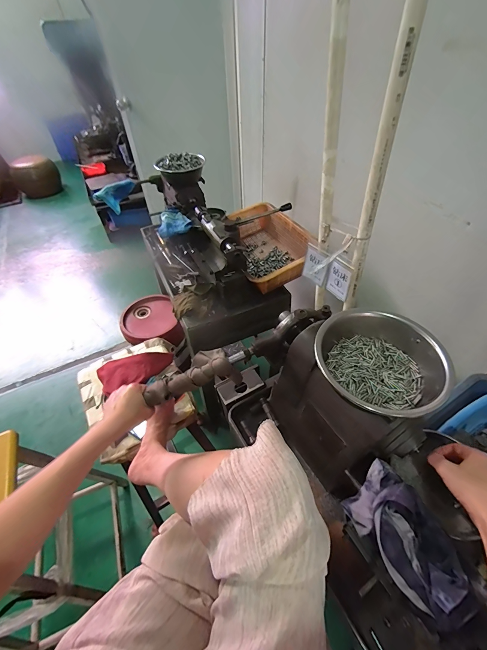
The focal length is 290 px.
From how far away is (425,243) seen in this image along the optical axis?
75.5 cm

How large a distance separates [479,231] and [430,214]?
0.388ft

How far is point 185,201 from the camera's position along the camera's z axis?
1021mm

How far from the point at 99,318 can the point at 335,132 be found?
2.05 metres

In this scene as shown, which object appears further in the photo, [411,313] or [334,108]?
[411,313]

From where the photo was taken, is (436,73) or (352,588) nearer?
(352,588)

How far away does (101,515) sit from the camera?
113.3 centimetres

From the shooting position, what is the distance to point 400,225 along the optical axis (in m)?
0.78

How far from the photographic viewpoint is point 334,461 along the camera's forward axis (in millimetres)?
530

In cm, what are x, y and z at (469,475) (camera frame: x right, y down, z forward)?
(27.4, 18.3, 34.8)

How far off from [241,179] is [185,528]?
5.120ft

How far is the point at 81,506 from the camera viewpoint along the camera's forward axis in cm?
115.9

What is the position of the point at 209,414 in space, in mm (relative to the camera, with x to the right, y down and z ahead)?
(-165, 432, 1382)

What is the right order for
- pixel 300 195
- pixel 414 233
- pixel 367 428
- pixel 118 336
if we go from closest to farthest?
1. pixel 367 428
2. pixel 414 233
3. pixel 300 195
4. pixel 118 336

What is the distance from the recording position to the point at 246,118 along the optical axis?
1.31m

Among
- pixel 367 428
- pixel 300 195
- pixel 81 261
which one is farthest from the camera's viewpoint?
pixel 81 261

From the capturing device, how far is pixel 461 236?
688mm

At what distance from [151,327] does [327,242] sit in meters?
0.98

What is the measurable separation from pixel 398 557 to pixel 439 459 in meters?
0.13

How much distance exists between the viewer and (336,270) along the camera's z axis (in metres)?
0.66

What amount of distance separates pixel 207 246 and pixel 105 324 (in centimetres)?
133.2

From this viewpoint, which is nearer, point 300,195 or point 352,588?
point 352,588

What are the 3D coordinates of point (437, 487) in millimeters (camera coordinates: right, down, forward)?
(299, 251, 443)
